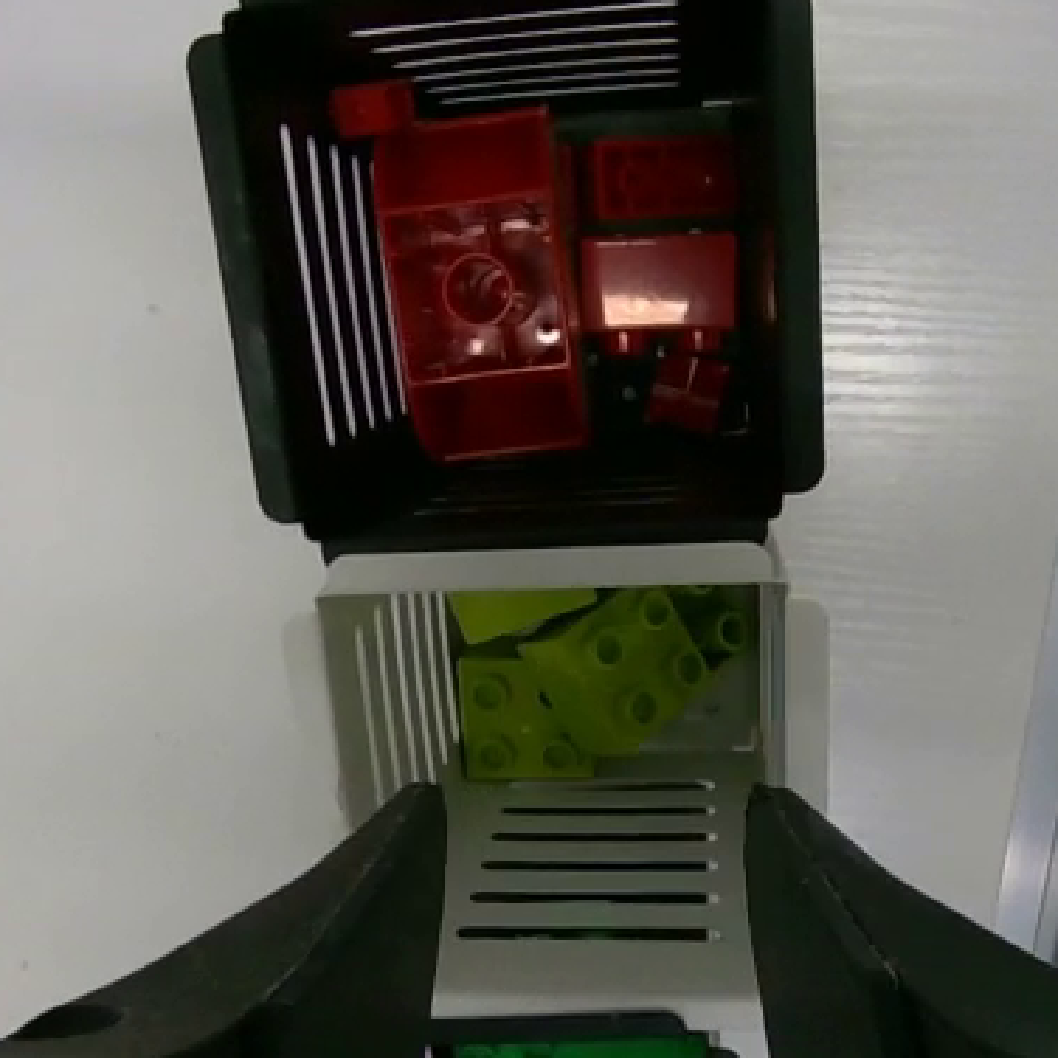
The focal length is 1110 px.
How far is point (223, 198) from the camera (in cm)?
15.6
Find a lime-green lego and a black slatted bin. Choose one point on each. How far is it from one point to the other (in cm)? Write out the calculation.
Lime-green lego: at (623, 671), depth ≈ 25.0 cm
Black slatted bin: at (628, 46), depth ≈ 18.3 cm
Gap in the image plane ≈ 10.5 cm
Depth gap = 25.0 − 18.3 = 6.7 cm
Distance = √(gap in the image plane² + depth gap²) = √(10.5² + 6.7²) = 12.5 cm
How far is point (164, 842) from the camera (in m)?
0.311
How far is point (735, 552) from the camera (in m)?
0.165
